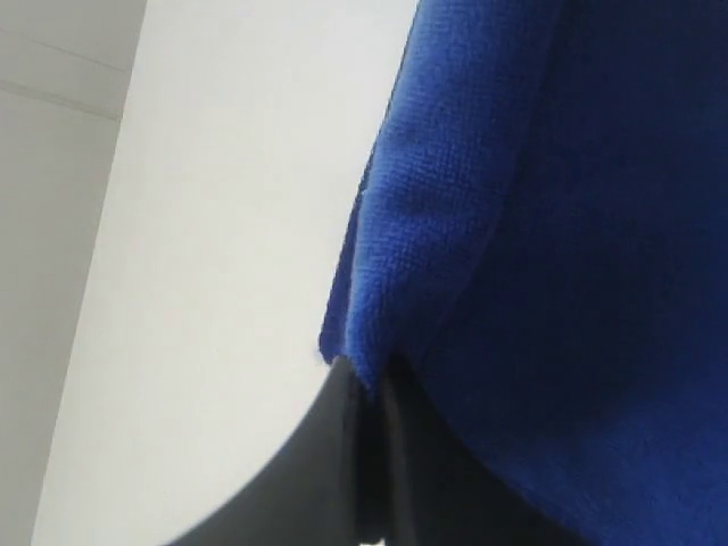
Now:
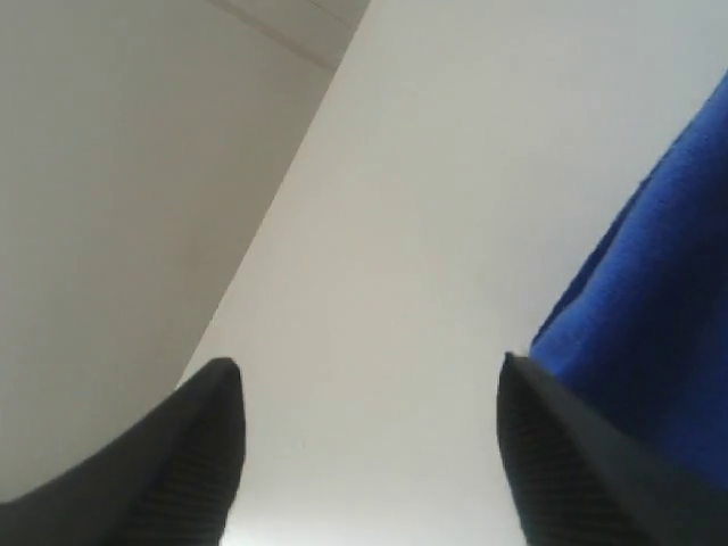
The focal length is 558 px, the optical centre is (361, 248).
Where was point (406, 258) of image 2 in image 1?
[215, 281]
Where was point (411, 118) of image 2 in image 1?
[191, 155]
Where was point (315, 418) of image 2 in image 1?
[175, 452]
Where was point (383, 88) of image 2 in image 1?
[163, 132]
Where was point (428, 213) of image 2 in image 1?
[223, 235]
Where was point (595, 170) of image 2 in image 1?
[327, 166]
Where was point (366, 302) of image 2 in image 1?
[193, 330]
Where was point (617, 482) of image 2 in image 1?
on the gripper
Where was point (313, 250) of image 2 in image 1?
[138, 299]
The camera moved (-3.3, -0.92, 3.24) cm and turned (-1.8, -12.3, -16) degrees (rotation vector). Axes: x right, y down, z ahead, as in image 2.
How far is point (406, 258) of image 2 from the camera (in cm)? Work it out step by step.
Match in image 1: (215, 281)
Lens distortion: small
Without the rotation = (215, 281) rotated by (1.8, 12.3, 16) degrees = (336, 239)
Parallax in x = 336 - 406 = -70 px
Pixels from centre = 336 - 361 = -25 px
Depth = (focal length · move right - pixels from centre · move ahead) / parallax = (558 · (-3.3) - (-25) · 3.24) / (-70) = (-1841.4 - (-81)) / (-70) = -1760.4 / (-70) = 25.1 cm
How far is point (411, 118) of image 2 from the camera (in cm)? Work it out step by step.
Match in image 1: (191, 155)
Lens distortion: small
Without the rotation = (191, 155) rotated by (1.8, 12.3, 16) degrees = (347, 115)
Parallax in x = 347 - 411 = -64 px
Pixels from centre = 347 - 361 = -14 px
Depth = (focal length · move right - pixels from centre · move ahead) / parallax = (558 · (-3.3) - (-14) · 3.24) / (-64) = (-1841.4 - (-45.36)) / (-64) = -1796.04 / (-64) = 28.1 cm
